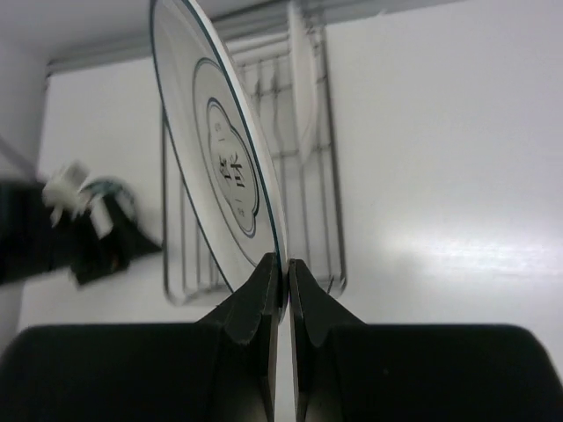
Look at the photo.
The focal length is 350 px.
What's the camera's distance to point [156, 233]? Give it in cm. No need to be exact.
61 centimetres
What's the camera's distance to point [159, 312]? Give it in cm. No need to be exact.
59 centimetres
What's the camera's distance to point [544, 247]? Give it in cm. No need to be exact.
43 centimetres
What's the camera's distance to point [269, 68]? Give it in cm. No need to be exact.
58 centimetres
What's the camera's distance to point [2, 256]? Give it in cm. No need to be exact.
36 centimetres
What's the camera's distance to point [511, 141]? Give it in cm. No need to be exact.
46 centimetres
